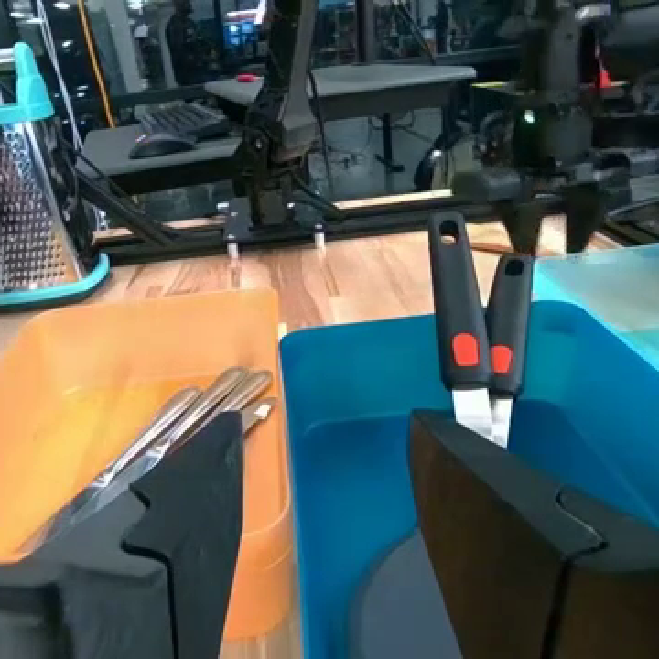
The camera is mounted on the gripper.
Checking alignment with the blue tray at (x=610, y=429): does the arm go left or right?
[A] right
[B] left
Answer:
A
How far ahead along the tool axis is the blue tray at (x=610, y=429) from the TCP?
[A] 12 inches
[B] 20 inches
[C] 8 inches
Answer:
C
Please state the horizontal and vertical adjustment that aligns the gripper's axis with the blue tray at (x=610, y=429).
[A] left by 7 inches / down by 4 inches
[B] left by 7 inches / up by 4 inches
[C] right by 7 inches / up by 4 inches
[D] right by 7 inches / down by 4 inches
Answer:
D
